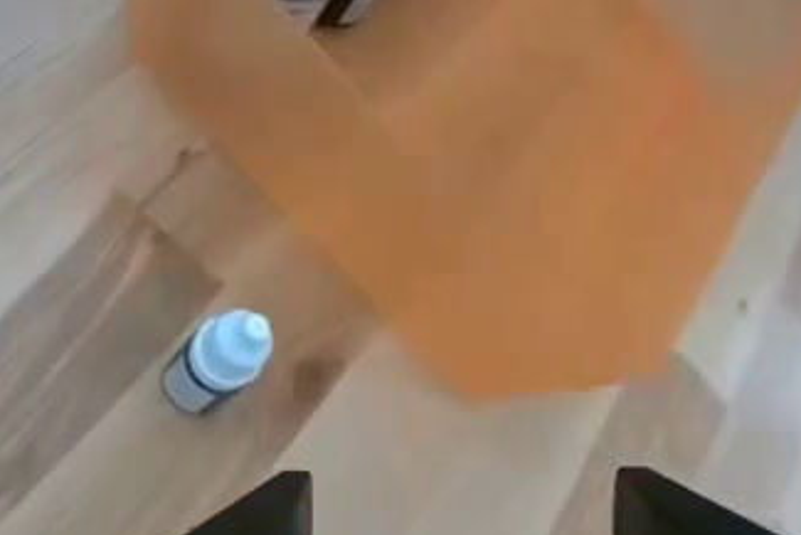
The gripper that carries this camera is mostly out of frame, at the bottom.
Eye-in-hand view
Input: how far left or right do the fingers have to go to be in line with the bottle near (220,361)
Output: left by 5.2 centimetres
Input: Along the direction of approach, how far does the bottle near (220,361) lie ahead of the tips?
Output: about 8.0 centimetres
